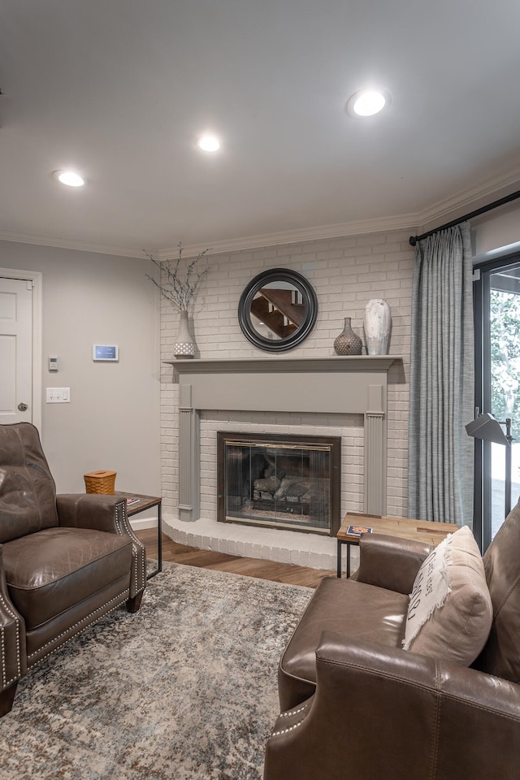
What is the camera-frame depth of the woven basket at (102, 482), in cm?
310.2
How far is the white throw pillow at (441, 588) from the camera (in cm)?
108.4
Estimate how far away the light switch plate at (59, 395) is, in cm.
353.7
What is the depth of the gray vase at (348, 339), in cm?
309.8
